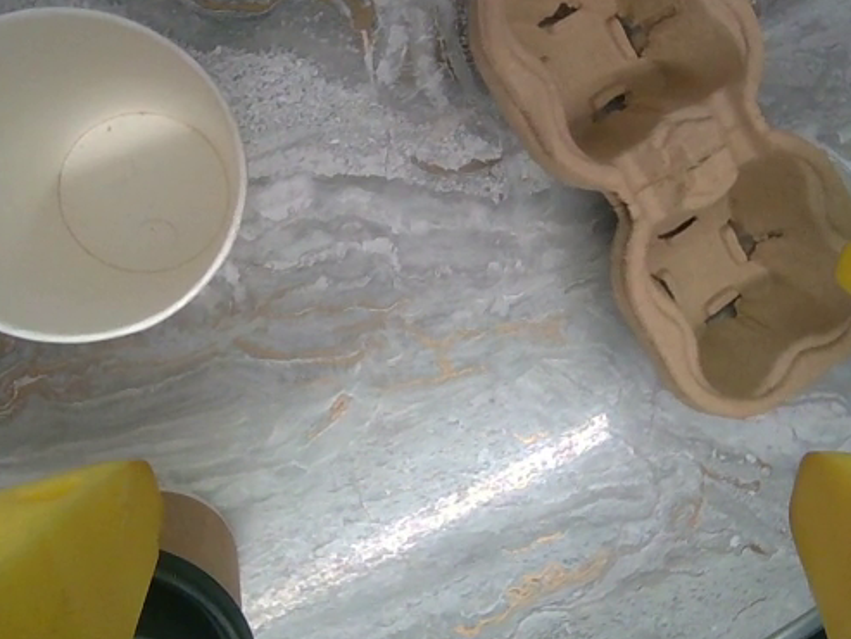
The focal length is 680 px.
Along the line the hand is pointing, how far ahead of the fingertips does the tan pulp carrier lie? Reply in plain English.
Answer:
The approach-axis offset between the TCP and the tan pulp carrier is 18.8 cm.
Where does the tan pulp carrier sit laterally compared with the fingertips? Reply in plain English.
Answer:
To line the gripper up with the tan pulp carrier, it needs to move 8.1 cm to the right.
